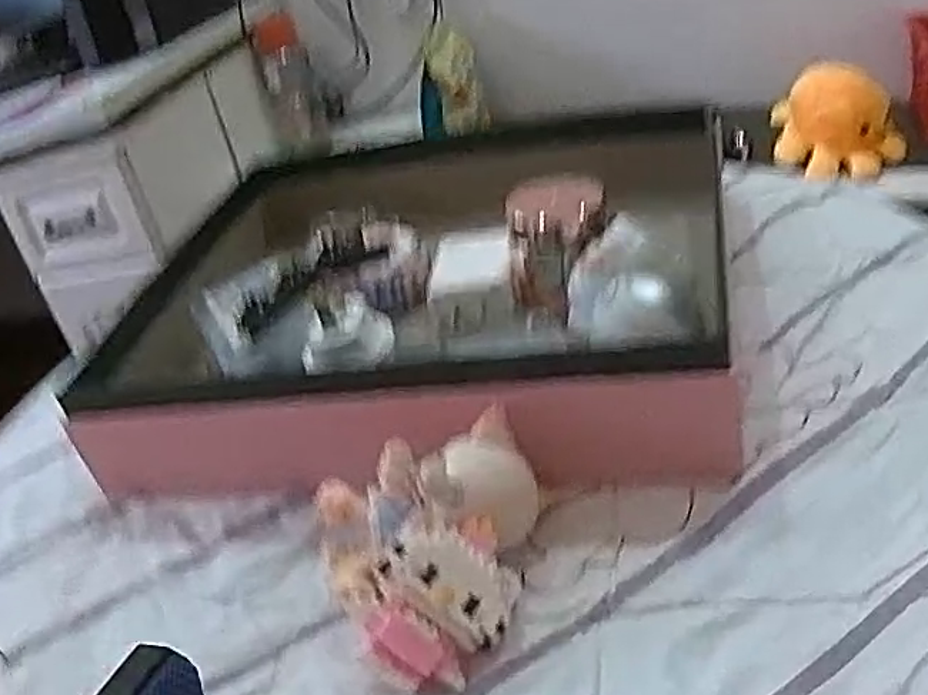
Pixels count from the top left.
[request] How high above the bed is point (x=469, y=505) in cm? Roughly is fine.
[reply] 2
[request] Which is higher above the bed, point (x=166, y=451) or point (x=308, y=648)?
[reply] point (x=166, y=451)
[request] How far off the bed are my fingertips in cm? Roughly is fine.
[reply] 11
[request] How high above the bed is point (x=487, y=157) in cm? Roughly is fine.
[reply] 3
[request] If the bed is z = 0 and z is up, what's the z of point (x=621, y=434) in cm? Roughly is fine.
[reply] 2
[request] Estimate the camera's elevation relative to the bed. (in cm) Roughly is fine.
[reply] 22
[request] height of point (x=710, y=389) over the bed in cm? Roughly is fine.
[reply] 4
